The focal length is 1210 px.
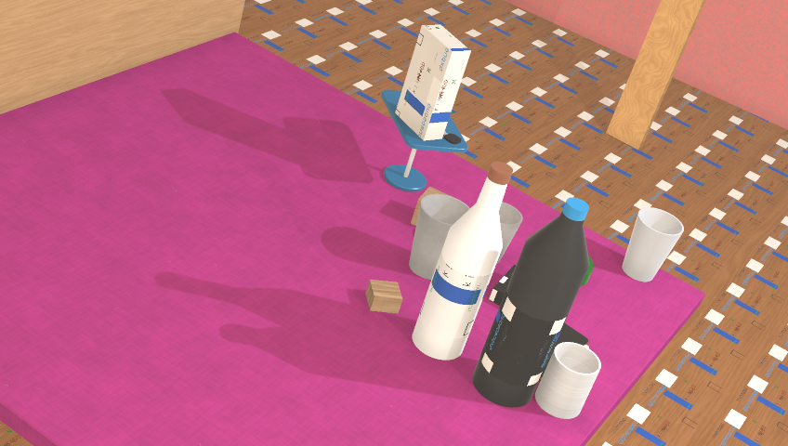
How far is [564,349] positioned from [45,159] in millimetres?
835

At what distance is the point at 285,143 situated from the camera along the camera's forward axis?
208.3 centimetres

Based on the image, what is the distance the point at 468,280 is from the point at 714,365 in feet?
5.230

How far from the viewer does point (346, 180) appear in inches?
80.12

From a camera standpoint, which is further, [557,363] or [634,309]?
[634,309]

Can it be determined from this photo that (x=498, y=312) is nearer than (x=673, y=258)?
Yes

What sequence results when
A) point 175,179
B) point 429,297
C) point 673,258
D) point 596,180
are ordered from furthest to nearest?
point 596,180 > point 673,258 > point 175,179 > point 429,297

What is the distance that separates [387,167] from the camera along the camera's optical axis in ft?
6.862

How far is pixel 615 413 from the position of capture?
2766mm

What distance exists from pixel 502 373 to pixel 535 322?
0.098 m

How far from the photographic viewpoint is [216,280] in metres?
1.718

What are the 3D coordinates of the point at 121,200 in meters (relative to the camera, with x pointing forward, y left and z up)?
(1.817, 0.409, 0.034)

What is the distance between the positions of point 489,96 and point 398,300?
2.302m

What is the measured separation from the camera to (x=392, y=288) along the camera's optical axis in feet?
5.805

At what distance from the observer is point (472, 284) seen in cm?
163.4

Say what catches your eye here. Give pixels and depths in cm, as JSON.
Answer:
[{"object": "block", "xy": [384, 296], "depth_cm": 174.7}, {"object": "mug", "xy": [568, 380], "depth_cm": 163.3}]

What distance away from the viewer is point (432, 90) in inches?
75.60

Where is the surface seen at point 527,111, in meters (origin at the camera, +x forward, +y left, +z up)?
(3.956, -0.436, 0.366)
